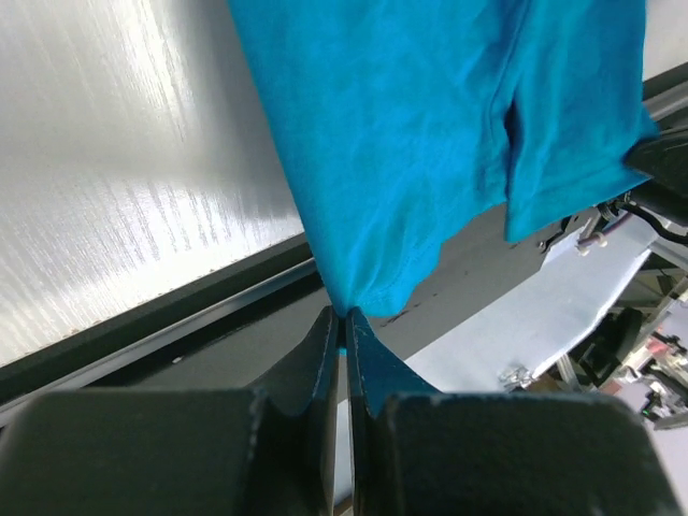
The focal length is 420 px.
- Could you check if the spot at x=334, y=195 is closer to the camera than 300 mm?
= Yep
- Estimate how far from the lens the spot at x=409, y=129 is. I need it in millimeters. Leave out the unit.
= 165
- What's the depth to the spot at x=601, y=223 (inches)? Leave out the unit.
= 16.6
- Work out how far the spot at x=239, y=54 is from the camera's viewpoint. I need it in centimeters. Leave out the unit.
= 12.1
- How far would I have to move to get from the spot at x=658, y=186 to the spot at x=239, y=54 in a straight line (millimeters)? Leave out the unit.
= 366
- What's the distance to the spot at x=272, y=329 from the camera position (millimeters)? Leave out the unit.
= 210
